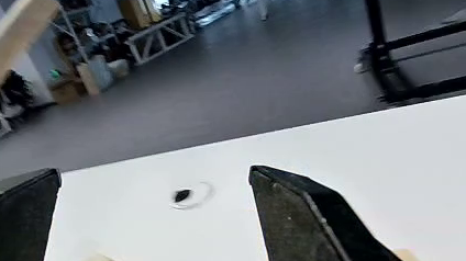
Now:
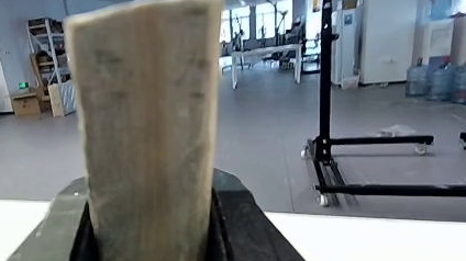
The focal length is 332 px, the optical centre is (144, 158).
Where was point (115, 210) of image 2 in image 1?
moved
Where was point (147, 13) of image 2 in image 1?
moved
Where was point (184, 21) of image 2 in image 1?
moved
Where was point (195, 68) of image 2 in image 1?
moved
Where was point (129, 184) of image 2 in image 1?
moved
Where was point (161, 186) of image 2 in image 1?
moved
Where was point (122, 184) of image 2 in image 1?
moved
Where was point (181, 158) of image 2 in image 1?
moved
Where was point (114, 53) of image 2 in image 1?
moved
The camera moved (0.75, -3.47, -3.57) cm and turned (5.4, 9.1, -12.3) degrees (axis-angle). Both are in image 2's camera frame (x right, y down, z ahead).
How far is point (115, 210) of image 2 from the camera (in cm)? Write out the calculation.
Match in image 1: it moved, so can't triangulate
Depth by eye ~ 6.5 cm
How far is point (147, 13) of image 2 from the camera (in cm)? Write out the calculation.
Match in image 1: it moved, so can't triangulate
Depth by eye ~ 5.6 cm
